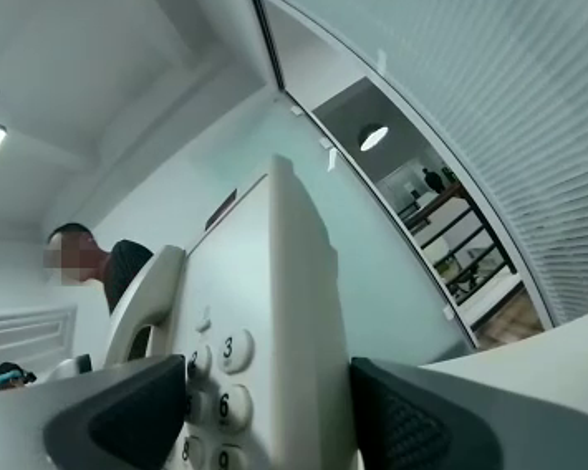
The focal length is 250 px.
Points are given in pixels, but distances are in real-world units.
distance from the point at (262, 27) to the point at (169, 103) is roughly 1.10 metres
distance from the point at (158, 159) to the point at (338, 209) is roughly 1.37 metres
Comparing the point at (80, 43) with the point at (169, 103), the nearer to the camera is the point at (80, 43).
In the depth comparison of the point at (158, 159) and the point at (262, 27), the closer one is the point at (262, 27).
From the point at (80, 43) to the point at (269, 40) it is 1.35 metres.
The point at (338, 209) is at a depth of 1.47 metres.
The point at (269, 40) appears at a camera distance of 1.14 metres.
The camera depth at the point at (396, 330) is 1.36 metres.
